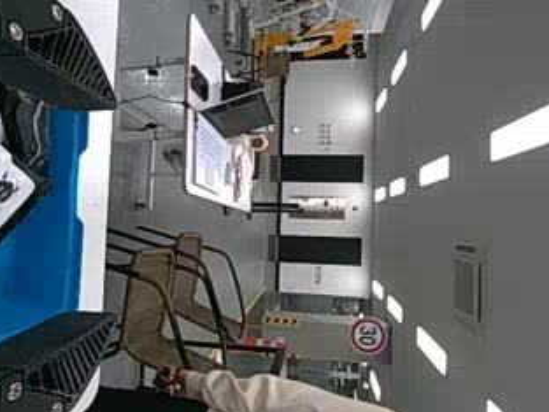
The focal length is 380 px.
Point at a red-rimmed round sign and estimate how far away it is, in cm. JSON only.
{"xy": [369, 335], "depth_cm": 470.8}
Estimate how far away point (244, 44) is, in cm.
532.1
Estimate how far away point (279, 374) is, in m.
1.966
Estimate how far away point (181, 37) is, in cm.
312.5
